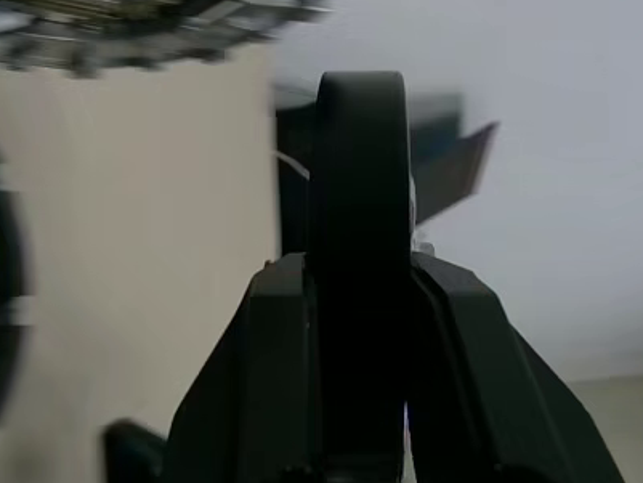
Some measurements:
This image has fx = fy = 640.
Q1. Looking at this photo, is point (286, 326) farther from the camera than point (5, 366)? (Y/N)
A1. N

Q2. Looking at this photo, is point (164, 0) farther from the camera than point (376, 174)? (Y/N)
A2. Y

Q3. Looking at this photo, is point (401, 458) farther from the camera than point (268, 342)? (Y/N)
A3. Y

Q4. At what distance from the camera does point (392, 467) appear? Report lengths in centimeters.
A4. 9.2

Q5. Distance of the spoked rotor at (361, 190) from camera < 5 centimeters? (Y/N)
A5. N

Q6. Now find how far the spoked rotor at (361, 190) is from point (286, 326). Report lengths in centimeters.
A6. 2.5

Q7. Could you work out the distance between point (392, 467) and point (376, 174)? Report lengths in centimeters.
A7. 4.2

